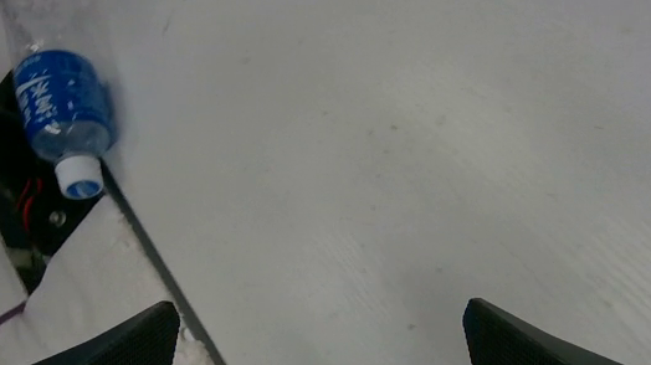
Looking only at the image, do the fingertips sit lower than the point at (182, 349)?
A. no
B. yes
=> A. no
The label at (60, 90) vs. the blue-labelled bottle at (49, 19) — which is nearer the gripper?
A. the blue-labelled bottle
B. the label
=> B. the label
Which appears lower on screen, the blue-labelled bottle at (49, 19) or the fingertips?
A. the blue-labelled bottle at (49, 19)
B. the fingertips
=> B. the fingertips
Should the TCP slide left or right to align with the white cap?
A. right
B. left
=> B. left
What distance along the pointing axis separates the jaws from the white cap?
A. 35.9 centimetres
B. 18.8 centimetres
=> B. 18.8 centimetres
